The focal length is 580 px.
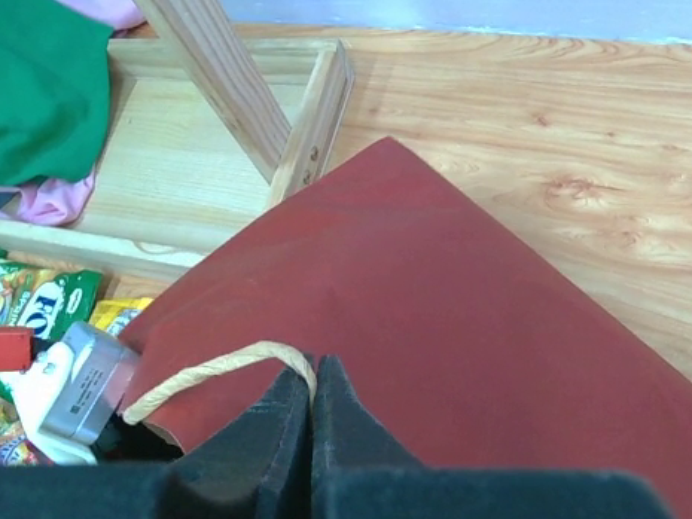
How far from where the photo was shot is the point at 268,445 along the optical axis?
85 millimetres

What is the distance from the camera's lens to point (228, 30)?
0.396 metres

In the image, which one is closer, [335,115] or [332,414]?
[332,414]

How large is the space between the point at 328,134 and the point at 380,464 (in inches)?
18.67

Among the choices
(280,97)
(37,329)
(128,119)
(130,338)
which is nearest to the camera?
(130,338)

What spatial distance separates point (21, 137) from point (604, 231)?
545 millimetres

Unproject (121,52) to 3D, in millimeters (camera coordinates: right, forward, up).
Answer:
(-238, 621, 219)

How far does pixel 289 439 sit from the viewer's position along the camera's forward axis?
0.088m

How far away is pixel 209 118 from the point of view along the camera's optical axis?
0.597 metres

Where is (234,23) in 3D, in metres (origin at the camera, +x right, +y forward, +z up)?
(-0.124, 0.655, 0.262)

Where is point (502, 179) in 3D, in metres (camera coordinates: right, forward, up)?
(0.128, 0.481, 0.066)

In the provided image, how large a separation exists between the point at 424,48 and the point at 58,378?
0.460m

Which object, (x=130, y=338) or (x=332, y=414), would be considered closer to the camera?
(x=332, y=414)

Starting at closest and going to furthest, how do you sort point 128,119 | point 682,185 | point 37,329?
point 682,185 < point 37,329 < point 128,119

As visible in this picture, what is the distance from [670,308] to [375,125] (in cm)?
28.9

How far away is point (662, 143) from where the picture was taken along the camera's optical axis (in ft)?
1.490

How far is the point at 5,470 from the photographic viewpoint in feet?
0.106

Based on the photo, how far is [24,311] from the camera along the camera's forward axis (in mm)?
527

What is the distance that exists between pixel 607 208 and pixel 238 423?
1.367 ft

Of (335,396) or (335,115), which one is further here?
(335,115)

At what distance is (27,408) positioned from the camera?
0.719 ft

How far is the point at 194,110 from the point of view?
0.608 meters

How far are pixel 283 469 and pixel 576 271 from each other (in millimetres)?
399
